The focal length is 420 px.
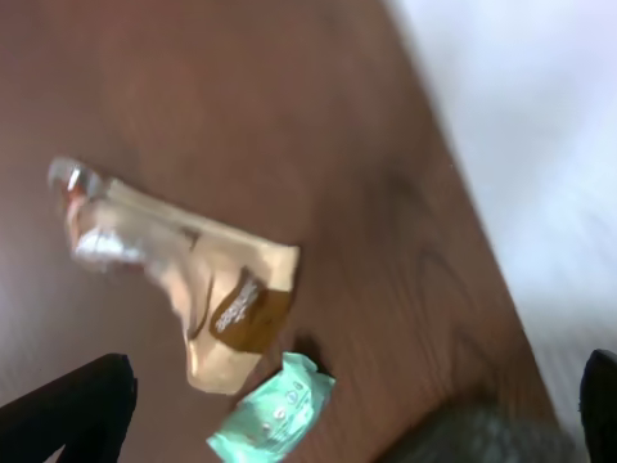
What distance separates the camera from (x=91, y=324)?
364mm

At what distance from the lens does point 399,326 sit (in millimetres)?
475

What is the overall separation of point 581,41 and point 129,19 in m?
0.41

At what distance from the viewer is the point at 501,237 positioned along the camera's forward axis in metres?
0.51

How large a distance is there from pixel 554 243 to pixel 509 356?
0.572 feet

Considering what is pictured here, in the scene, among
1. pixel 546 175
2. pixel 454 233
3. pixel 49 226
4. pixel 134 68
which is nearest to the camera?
pixel 49 226

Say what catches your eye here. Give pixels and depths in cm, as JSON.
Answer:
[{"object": "pale wall", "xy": [611, 167], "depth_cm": 36.7}]

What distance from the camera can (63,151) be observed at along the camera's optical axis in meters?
0.36

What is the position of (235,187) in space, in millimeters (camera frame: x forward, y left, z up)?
(416, 71, 44)

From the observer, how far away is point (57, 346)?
353 millimetres

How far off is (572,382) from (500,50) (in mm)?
415

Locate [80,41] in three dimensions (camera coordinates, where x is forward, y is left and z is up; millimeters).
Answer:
(373, 199, 166)

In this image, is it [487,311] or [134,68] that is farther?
[487,311]

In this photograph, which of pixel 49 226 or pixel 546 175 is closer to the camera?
pixel 49 226

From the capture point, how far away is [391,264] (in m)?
0.48

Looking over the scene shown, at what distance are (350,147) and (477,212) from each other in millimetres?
196

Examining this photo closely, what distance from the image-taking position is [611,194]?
0.38 m

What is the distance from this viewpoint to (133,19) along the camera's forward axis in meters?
0.39
